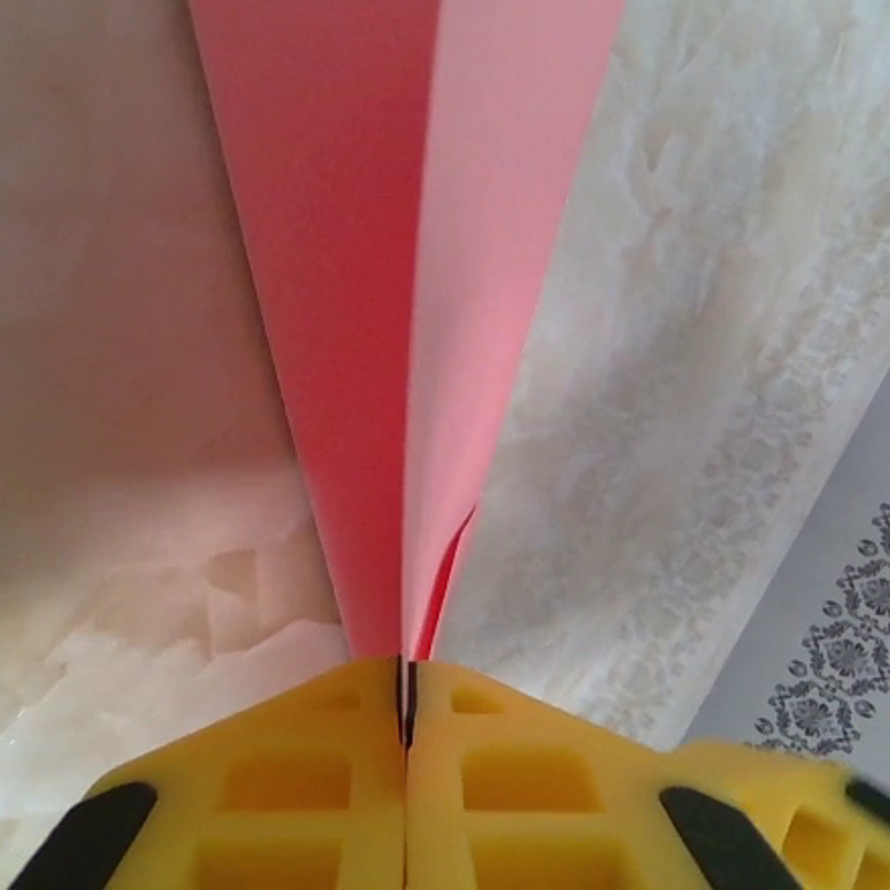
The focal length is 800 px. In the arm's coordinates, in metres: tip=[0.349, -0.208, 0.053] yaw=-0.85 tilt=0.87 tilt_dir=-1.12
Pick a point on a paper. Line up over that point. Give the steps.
Paper: pixel (403, 69)
Going straight down, the gripper lands at: (209, 543)
Error right in the image: about 0.032 m
Error up in the image: about 0.060 m
Image right, in the arm's axes = (cos(yaw), sin(yaw)) = (cos(-0.85), sin(-0.85)) = (0.660, -0.751)
Image up, in the arm's axes = (-sin(yaw), cos(yaw)) = (0.751, 0.660)
Move = error right * image right + error up * image up = 0.032 * (0.660, -0.751) + 0.060 * (0.751, 0.660) = (0.066, 0.016) m
New position = tip + move = (0.349, -0.208) + (0.066, 0.016) = (0.415, -0.192) m
Distance to move = sqrt(0.066^2 + 0.016^2) = 0.068 m
Lined up before moving (within 0.02 m)? 0.068 >= 0.02, so no
